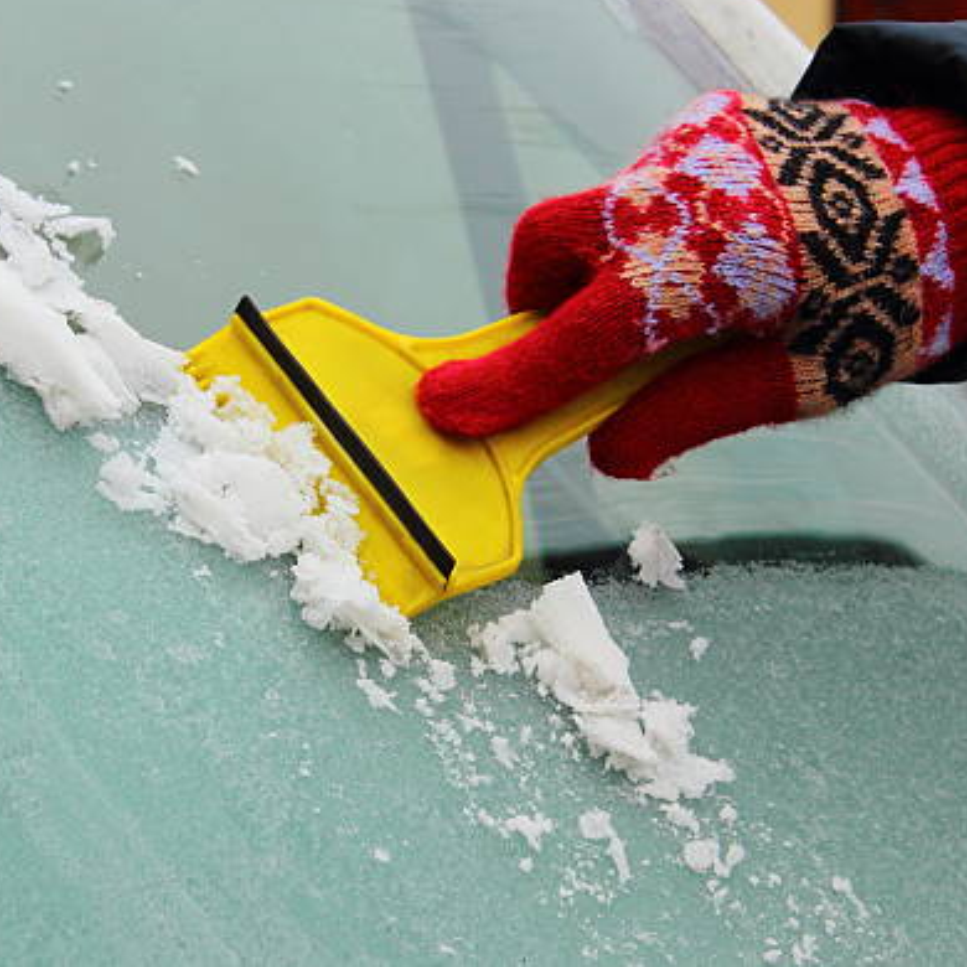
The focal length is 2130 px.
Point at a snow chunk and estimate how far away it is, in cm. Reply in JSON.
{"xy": [601, 690], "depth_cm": 67.7}
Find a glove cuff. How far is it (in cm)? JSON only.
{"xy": [965, 224], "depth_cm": 68.9}
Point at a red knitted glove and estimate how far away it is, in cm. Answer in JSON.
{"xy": [755, 271], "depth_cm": 67.6}
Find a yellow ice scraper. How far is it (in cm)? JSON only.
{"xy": [392, 442], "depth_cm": 70.7}
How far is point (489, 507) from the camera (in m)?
0.702
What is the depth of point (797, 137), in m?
0.703
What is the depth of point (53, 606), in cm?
62.8
